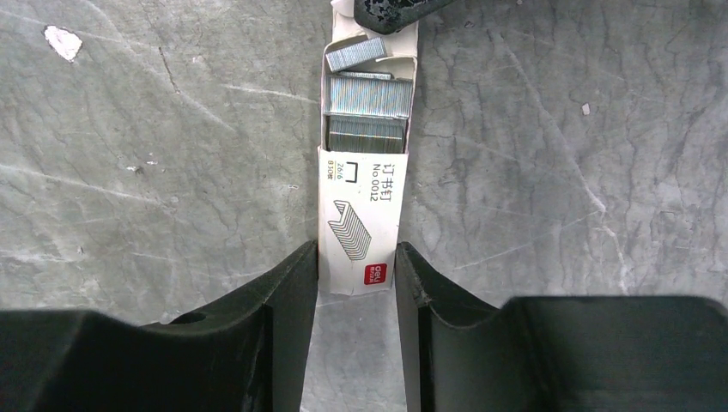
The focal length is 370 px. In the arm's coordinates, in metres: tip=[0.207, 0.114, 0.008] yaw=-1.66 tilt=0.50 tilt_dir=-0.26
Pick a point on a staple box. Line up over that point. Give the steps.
Staple box: at (360, 215)
Spot straight below the gripper: (356, 250)
Offset right in the picture ≈ 0.001 m
Offset up in the picture ≈ 0.020 m
Picture right, in the arm's axes = (cos(yaw), sin(yaw)) = (cos(-1.66), sin(-1.66)) = (-0.089, -0.996)
Picture up, in the arm's axes = (-sin(yaw), cos(yaw)) = (0.996, -0.089)
Move = offset right · picture right + offset up · picture up = 0.001 · (-0.089, -0.996) + 0.020 · (0.996, -0.089) = (0.020, -0.003) m
Target = tip + move = (0.207, 0.114) + (0.020, -0.003) = (0.227, 0.111) m
Distance to move = √(0.020² + (-0.003)²) = 0.02022 m
Already lined up (within 0.02 m)? 0.02022 ≥ 0.02, so no
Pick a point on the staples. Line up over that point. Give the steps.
Staples: at (369, 99)
Spot straight below the gripper: (356, 250)
Offset right in the picture ≈ 0.005 m
Offset up in the picture ≈ 0.060 m
Picture right, in the arm's axes = (cos(yaw), sin(yaw)) = (cos(-1.66), sin(-1.66)) = (-0.089, -0.996)
Picture up, in the arm's axes = (-sin(yaw), cos(yaw)) = (0.996, -0.089)
Move = offset right · picture right + offset up · picture up = 0.005 · (-0.089, -0.996) + 0.060 · (0.996, -0.089) = (0.059, -0.010) m
Target = tip + move = (0.207, 0.114) + (0.059, -0.010) = (0.266, 0.104) m
Distance to move = √(0.059² + (-0.010)²) = 0.060 m
Already lined up (within 0.02 m)? 0.060 ≥ 0.02, so no
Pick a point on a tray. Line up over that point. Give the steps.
Tray: at (413, 74)
Spot straight below the gripper: (356, 250)
Offset right in the picture ≈ 0.019 m
Offset up in the picture ≈ 0.067 m
Picture right, in the arm's axes = (cos(yaw), sin(yaw)) = (cos(-1.66), sin(-1.66)) = (-0.089, -0.996)
Picture up, in the arm's axes = (-sin(yaw), cos(yaw)) = (0.996, -0.089)
Move = offset right · picture right + offset up · picture up = 0.019 · (-0.089, -0.996) + 0.067 · (0.996, -0.089) = (0.065, -0.025) m
Target = tip + move = (0.207, 0.114) + (0.065, -0.025) = (0.272, 0.089) m
Distance to move = √(0.065² + (-0.025)²) = 0.070 m
Already lined up (within 0.02 m)? 0.070 ≥ 0.02, so no
